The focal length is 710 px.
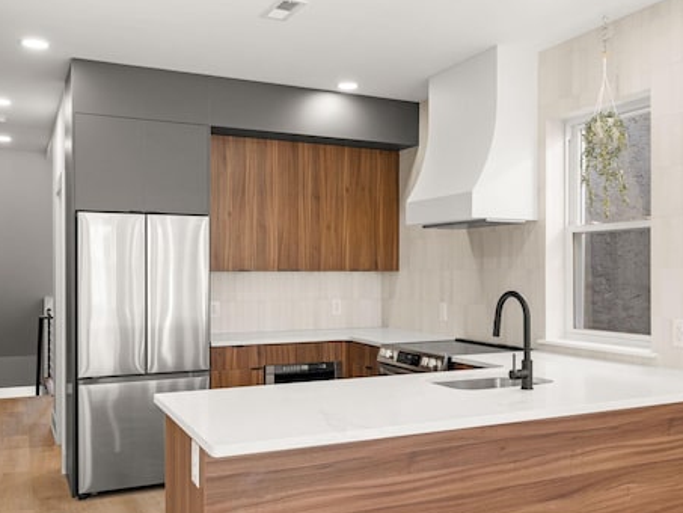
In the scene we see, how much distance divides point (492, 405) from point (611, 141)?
4.99ft

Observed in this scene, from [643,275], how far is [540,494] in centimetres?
142

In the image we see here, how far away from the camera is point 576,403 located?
243 centimetres

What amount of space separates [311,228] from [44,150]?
371cm

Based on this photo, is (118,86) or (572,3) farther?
(118,86)

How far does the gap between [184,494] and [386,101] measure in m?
3.42

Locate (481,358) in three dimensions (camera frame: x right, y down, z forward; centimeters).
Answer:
(71, 52, 357)

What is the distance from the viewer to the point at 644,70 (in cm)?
331

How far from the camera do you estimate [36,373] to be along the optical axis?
26.8 feet

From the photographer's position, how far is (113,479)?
13.5 feet

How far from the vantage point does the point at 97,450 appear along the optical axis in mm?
4078

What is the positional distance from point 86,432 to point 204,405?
2.03 metres

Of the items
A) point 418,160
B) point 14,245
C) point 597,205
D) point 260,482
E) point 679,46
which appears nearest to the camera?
point 260,482

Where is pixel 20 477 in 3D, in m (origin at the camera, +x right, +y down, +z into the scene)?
(-2.03, 1.40, 4.46)

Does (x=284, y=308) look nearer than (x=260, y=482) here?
No

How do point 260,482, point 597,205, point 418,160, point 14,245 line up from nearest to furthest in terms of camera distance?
point 260,482 → point 597,205 → point 418,160 → point 14,245

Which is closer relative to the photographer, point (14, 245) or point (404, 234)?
point (404, 234)

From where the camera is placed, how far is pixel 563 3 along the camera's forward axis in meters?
3.28

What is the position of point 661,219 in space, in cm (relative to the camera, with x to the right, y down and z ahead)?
(147, -17, 322)

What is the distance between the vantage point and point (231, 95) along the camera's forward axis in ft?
14.8

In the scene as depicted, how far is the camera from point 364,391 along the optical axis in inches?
104

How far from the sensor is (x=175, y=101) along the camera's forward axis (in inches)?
171

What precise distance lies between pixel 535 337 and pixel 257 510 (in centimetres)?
235
